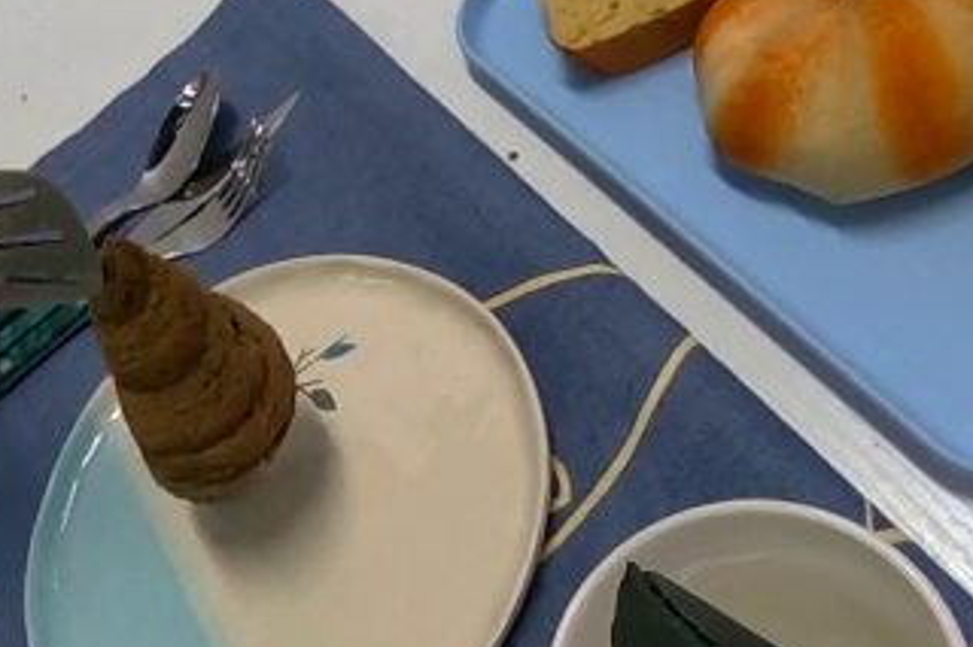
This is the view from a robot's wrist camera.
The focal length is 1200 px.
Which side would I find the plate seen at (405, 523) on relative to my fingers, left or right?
right
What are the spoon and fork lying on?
the blue placemat
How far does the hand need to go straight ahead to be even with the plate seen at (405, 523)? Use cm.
about 15.4 centimetres
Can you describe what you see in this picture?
A table is set with a blue placemat holding cutlery, a round plate and a white bowl, with a brown croissant-shaped bread at the plate and a light blue tray of other baked goods nearby.
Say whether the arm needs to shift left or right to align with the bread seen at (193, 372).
left
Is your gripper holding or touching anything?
Yes, it appears to be touching or holding the tip of the brown croissant-shaped bread.
